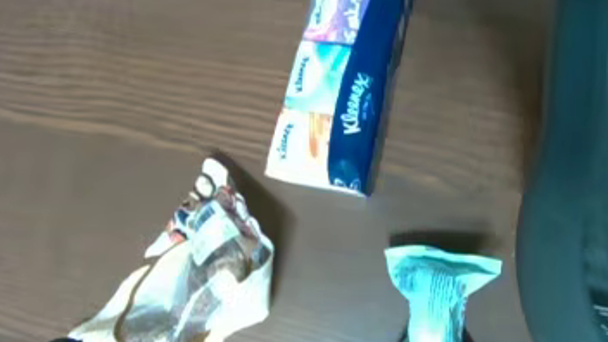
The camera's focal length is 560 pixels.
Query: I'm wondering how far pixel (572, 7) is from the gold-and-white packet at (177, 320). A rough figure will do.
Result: Approx. 38 cm.
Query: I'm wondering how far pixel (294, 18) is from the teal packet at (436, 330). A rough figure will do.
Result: Approx. 29 cm.
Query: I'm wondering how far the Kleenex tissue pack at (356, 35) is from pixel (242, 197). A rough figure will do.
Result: Approx. 16 cm.
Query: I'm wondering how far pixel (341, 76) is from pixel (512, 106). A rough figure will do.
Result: Approx. 14 cm.
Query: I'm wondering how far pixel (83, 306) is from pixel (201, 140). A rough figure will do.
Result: Approx. 17 cm.
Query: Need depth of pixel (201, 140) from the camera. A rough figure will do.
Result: Approx. 50 cm.
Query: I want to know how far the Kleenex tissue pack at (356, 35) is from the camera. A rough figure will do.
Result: Approx. 42 cm.
